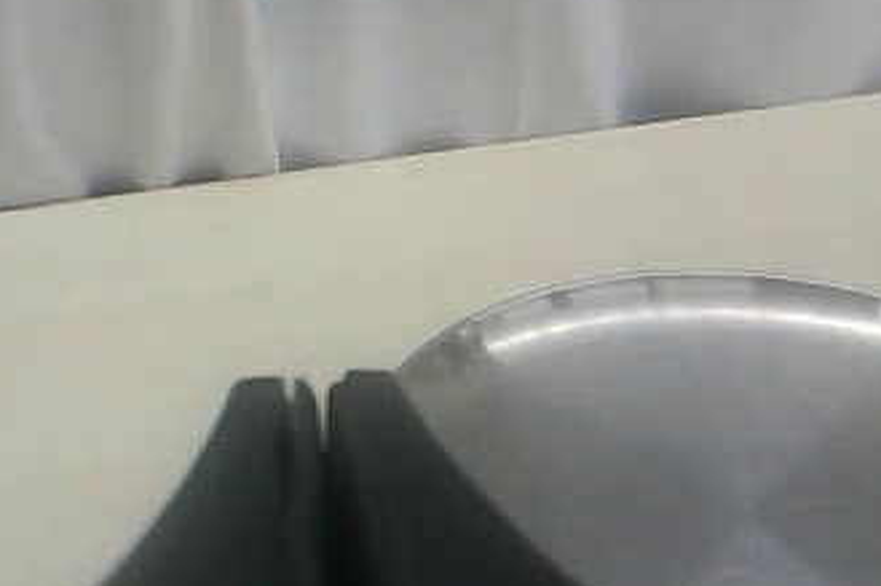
Query: Tell me the distance from the viewpoint to the steel plate at 852,509. Report lengths in centimetres. Number only.
Result: 42.0
Query: Is the steel plate at 852,509 positioned to the left or right of the gripper in this frame?
Result: right
